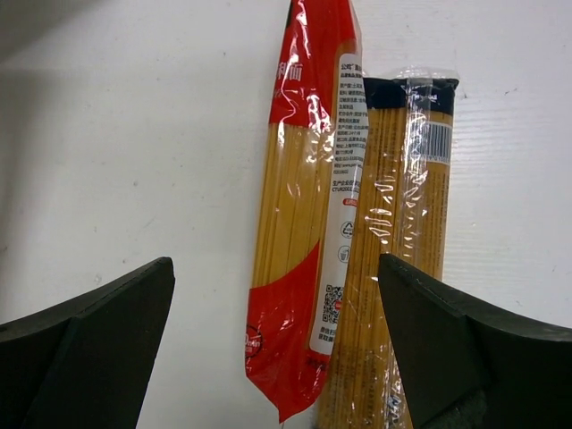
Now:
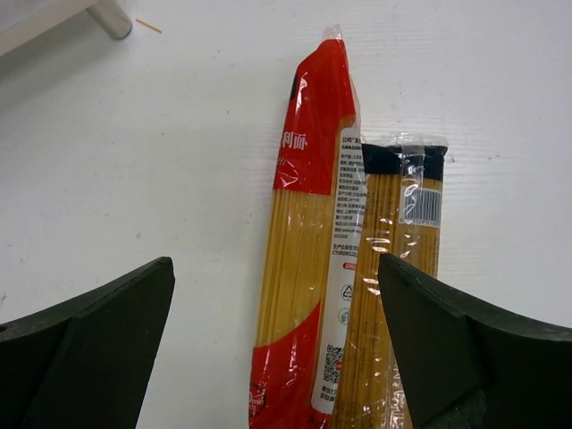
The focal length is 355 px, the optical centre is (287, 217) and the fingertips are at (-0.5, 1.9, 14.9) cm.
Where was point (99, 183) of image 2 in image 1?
[94, 133]
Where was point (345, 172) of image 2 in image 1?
[345, 103]
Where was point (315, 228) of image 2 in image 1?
[313, 164]
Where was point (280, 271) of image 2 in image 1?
[276, 209]
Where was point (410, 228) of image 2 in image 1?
[417, 165]
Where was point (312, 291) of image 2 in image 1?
[310, 231]
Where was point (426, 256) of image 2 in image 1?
[434, 195]
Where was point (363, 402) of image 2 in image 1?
[365, 347]
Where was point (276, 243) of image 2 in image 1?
[272, 181]
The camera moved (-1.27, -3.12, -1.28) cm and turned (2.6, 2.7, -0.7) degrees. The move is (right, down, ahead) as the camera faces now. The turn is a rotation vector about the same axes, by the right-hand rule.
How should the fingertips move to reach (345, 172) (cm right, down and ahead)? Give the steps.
Same point in image 1: (345, 103)
Lens distortion: small
Corrected for the turn = (345, 103) rotated by (-2.6, -2.7, 0.7) degrees = (329, 122)
Disparity in y = 122 - 172 = -50 px
Pixels from centre = 122 - 217 = -95 px
Depth = (focal length · move down - pixels from centre · move ahead) / disparity = (355 · (-3.12) - (-95) · (-1.28)) / (-50) = (-1107.6 - 121.6) / (-50) = -1229.2 / (-50) = 24.6 cm
Right of the camera = (x - centre x) · depth / focal length = (345 - 287) · 24.6 / 355 = 4.0 cm
Down from the camera = (y - centre y) · depth / focal length = (172 - 217) · 24.6 / 355 = -3.1 cm
Offset = (right, down, depth) - fingertips = (4.0, -3.1, 24.6) - (-0.5, 1.9, 14.9) = (4.5, -5.0, 9.7) cm
Between the fingers? no
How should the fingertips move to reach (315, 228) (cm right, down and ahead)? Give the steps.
Same point in image 1: (313, 164)
Lens distortion: small
Corrected for the turn = (313, 164) rotated by (-2.6, -2.7, 0.7) degrees = (297, 181)
Disparity in y = 181 - 228 = -47 px
Pixels from centre = 181 - 217 = -36 px
Depth = (focal length · move down - pixels from centre · move ahead) / disparity = (355 · (-3.12) - (-36) · (-1.28)) / (-47) = (-1107.6 - 46.08) / (-47) = -1153.68 / (-47) = 24.5 cm
Right of the camera = (x - centre x) · depth / focal length = (315 - 287) · 24.5 / 355 = 1.9 cm
Down from the camera = (y - centre y) · depth / focal length = (228 - 217) · 24.5 / 355 = 0.8 cm
Offset = (right, down, depth) - fingertips = (1.9, 0.8, 24.5) - (-0.5, 1.9, 14.9) = (2.4, -1.1, 9.6) cm
Between the fingers? no
